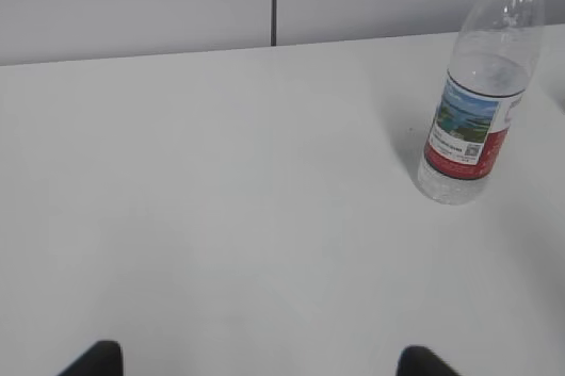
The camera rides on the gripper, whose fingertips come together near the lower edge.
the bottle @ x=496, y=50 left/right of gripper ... right
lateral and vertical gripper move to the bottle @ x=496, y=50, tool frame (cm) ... right by 17.5, then up by 6.2
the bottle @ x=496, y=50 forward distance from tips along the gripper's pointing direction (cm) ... 31.8
